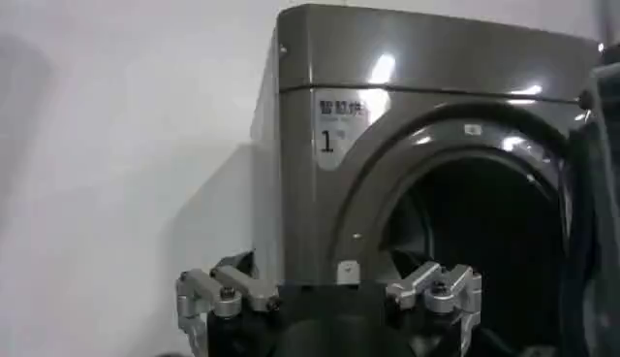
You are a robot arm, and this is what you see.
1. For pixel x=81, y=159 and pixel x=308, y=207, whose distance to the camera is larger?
Looks like pixel x=81, y=159.
